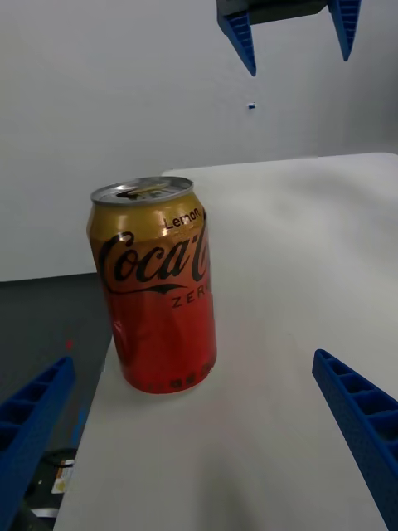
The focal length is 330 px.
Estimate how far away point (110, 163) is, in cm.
169.6
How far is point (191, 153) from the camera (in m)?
1.68
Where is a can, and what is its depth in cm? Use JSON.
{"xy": [151, 255], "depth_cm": 15.3}
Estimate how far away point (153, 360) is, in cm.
18.5
